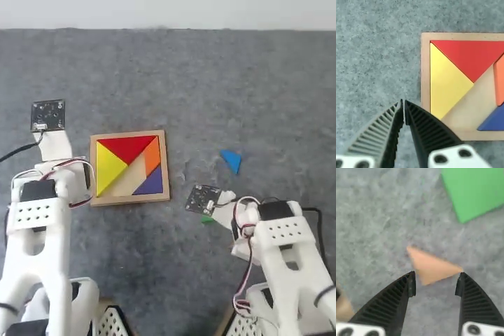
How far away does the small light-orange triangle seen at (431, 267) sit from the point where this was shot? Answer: 12.2 cm
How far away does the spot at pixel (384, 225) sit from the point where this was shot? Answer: 11.8 cm
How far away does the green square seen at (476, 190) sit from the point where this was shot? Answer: 9.6 cm
